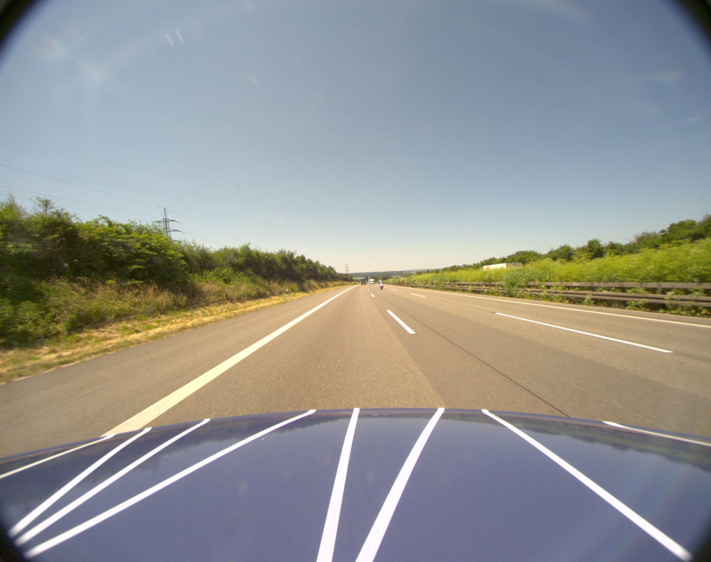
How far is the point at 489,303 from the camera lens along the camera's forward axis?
1604cm

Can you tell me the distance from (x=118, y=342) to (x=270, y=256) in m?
27.9

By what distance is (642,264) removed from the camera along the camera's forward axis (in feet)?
33.6

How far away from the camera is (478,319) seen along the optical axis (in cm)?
1025

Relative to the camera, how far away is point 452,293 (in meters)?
27.3

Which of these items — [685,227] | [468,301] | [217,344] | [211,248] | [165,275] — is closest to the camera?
[217,344]

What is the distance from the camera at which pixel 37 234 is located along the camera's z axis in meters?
9.56

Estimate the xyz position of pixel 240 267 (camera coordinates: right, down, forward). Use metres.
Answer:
(-12.96, -1.76, 27.87)

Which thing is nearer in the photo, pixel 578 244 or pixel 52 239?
pixel 52 239

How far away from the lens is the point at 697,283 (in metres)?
8.05

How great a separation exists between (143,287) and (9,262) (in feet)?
13.3

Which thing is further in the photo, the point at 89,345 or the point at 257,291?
the point at 257,291

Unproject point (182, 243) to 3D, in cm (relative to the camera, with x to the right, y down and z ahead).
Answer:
(-1468, -341, 2106)

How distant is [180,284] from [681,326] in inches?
894

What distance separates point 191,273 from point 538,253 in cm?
6173

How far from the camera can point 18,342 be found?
654cm

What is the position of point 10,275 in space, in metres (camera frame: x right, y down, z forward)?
(-12.22, -0.29, 8.80)

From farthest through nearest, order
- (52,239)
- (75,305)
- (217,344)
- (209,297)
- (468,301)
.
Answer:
(468,301)
(209,297)
(52,239)
(75,305)
(217,344)

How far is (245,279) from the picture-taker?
24.6 meters

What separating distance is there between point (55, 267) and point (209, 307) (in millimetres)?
6413

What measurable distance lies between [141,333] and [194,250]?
14692 mm

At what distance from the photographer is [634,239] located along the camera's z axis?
34293 mm

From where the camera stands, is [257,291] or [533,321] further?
[257,291]
